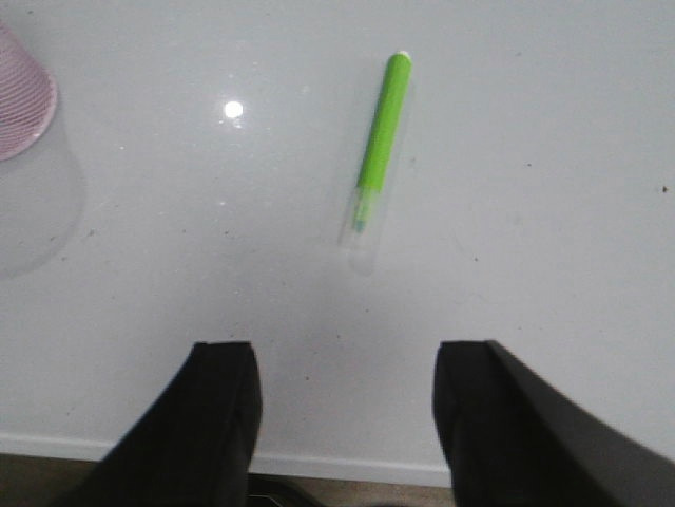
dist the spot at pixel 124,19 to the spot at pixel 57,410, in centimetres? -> 25.9 cm
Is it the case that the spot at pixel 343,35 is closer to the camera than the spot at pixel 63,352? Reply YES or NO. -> NO
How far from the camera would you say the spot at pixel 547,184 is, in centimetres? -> 32.1 cm
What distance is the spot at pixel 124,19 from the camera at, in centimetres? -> 36.6 cm
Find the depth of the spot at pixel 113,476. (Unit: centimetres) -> 7.5 cm
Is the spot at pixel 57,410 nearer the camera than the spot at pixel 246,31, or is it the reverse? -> the spot at pixel 57,410
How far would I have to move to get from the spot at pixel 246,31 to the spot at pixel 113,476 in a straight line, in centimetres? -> 33.8 cm
